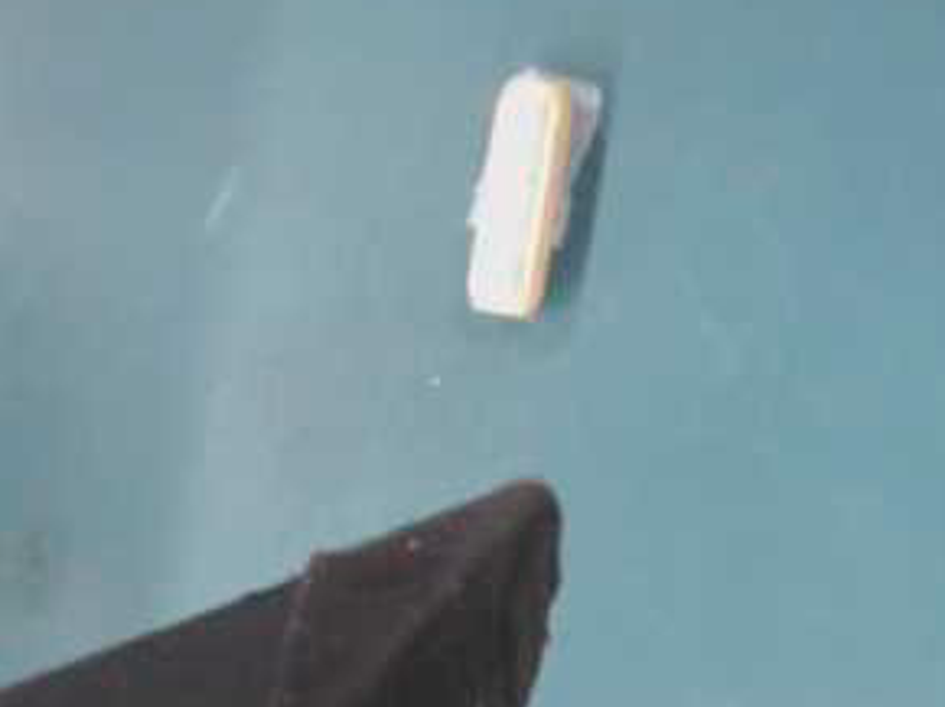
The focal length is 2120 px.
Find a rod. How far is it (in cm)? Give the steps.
Pixel: (529, 193)
Edge pixels: (497, 318), (559, 72)
Span in pixels = √((559 − 497)² + (318 − 72)²) = 254 px
Real span ≈ 2.5 cm
Depth = focal length × real span / span in pixels = 2120 × 2.5 / 254 = 20.9 cm
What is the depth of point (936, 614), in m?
0.22
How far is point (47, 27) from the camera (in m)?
0.21
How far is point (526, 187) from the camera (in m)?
0.21
